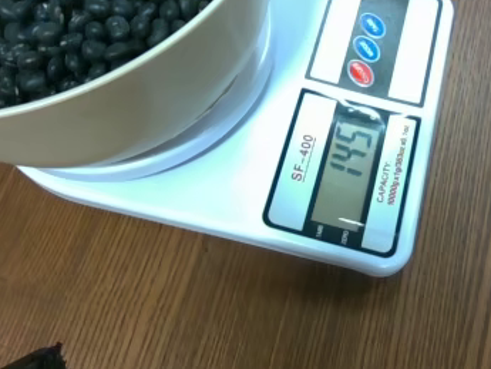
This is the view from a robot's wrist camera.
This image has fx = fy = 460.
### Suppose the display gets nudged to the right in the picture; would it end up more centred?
No

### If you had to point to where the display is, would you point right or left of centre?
Right

